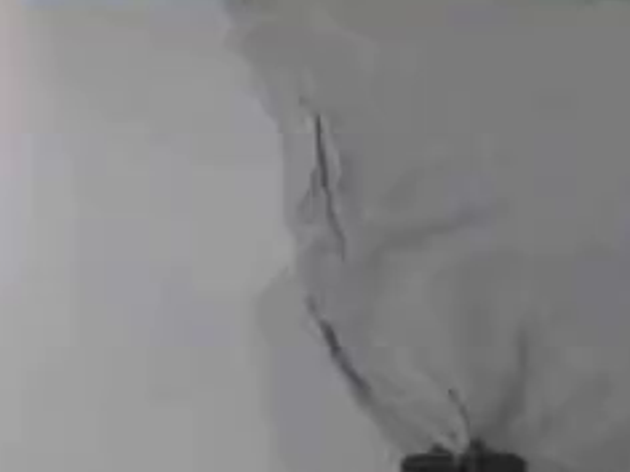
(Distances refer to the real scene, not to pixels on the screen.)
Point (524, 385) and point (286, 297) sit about 9 centimeters from each other.
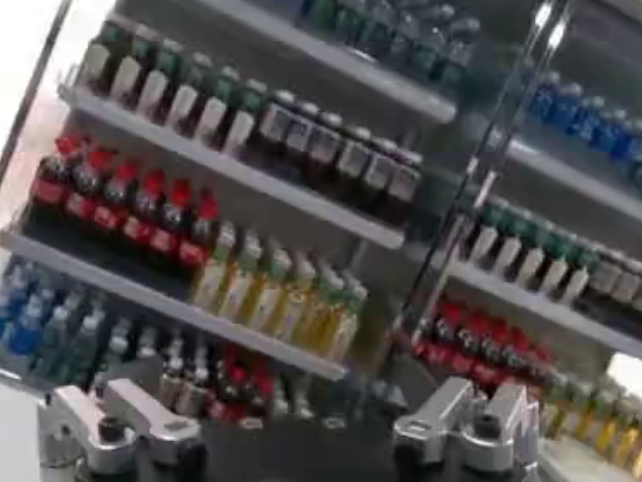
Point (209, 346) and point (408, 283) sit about 56 centimeters from each other.
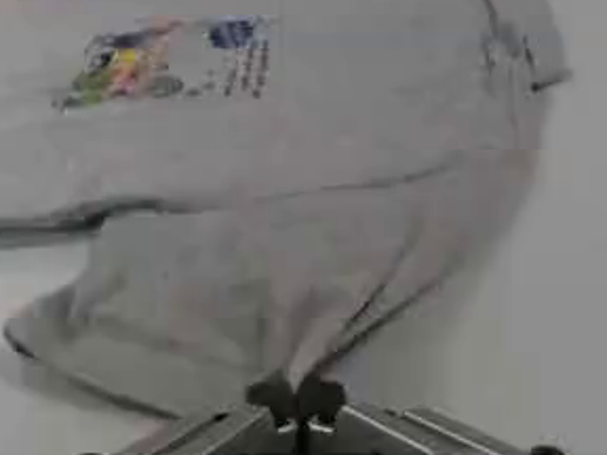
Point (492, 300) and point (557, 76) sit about 18 centimeters from each other.
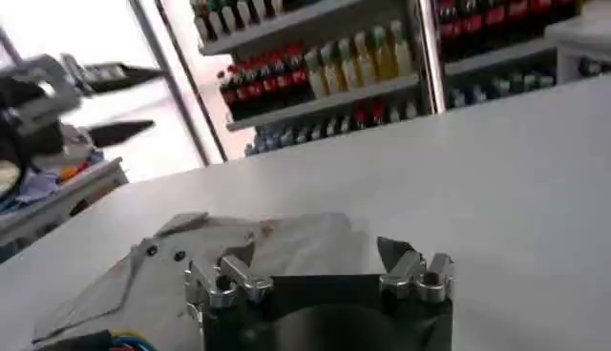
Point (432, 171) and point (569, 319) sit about 23 centimeters from each other.
